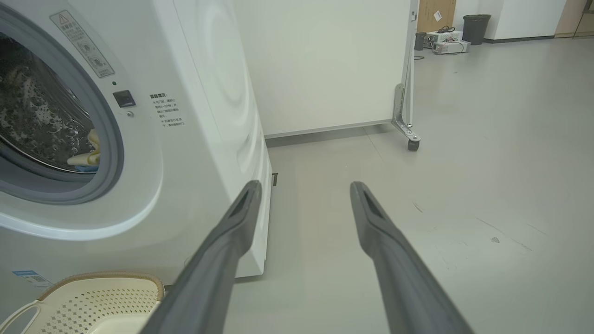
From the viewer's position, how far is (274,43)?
769mm

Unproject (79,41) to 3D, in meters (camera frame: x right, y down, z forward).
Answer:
(-0.239, -0.138, 0.238)

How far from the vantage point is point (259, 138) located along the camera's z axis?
64.7 centimetres

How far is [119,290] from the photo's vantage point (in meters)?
0.444

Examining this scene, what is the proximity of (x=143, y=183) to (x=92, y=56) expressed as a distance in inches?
7.32

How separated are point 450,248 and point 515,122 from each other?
815 mm

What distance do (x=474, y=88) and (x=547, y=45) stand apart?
1.667 metres

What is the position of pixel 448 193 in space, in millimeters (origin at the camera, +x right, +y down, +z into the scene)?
(450, 79, 683)

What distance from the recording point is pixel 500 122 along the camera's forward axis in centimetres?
98.1

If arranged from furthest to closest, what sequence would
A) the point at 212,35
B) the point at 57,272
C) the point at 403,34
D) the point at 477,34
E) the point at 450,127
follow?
the point at 477,34, the point at 450,127, the point at 403,34, the point at 57,272, the point at 212,35

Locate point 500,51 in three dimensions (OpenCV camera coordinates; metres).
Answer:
(1.852, -1.057, 2.027)

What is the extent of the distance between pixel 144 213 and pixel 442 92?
1.558 metres

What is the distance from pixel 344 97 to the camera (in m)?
0.901

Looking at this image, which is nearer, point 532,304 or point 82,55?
point 82,55

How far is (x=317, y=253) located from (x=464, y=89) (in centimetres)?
139.7

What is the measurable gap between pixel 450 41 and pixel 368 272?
268.2cm

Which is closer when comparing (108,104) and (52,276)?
(108,104)

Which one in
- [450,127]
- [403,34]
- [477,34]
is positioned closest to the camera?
[403,34]

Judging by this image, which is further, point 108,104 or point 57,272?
point 57,272

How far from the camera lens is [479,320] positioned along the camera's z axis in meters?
0.410

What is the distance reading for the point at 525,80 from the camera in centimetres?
135.3

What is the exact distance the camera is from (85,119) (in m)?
0.501

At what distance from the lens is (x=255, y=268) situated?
49.0 cm
